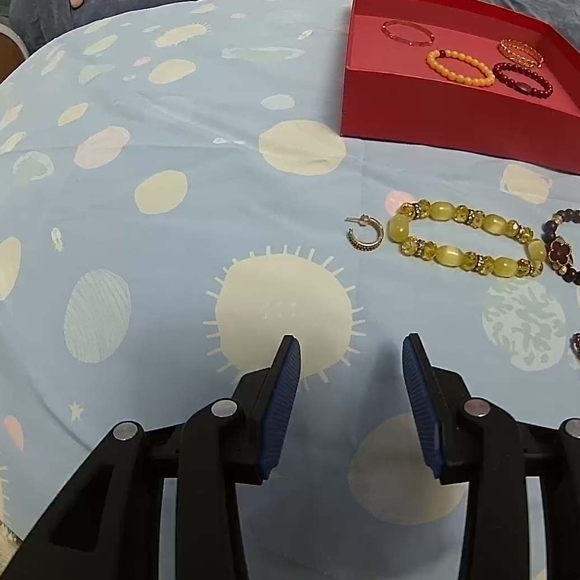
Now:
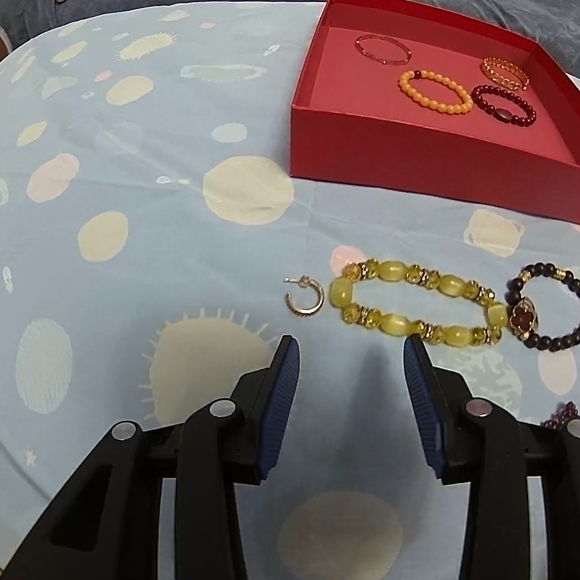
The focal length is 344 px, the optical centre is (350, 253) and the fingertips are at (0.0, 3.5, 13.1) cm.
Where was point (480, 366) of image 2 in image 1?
[526, 295]
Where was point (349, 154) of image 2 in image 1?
[396, 112]
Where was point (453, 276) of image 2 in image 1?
[495, 216]
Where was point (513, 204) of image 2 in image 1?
[540, 160]
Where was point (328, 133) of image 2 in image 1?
[378, 92]
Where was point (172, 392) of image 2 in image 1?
[238, 325]
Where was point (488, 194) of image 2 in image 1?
[518, 151]
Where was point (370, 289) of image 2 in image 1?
[423, 227]
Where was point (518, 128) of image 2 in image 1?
[538, 99]
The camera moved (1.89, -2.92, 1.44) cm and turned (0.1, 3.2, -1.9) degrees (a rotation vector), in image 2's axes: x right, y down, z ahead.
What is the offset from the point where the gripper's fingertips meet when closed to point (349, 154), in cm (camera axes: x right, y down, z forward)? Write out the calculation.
Same point in image 1: (396, 112)
Lens distortion: too large to triangulate
Depth by eye ≈ 17.3 cm
Right of the camera ≈ 0.0 cm
Down from the camera ≈ -5.2 cm
Offset = (right, down, depth) − fingertips = (0.0, -5.2, 17.3) − (0.0, 3.5, 13.1) = (0.0, -8.7, 4.2) cm
Between the fingers? no
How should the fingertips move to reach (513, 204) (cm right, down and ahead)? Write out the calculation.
Same point in image 1: (540, 160)
Lens distortion: too large to triangulate
Depth by eye ≈ 19.9 cm
Right of the camera ≈ 10.4 cm
Down from the camera ≈ -3.1 cm
Offset = (right, down, depth) − fingertips = (10.4, -3.1, 19.9) − (0.0, 3.5, 13.1) = (10.4, -6.6, 6.8) cm
Between the fingers? no
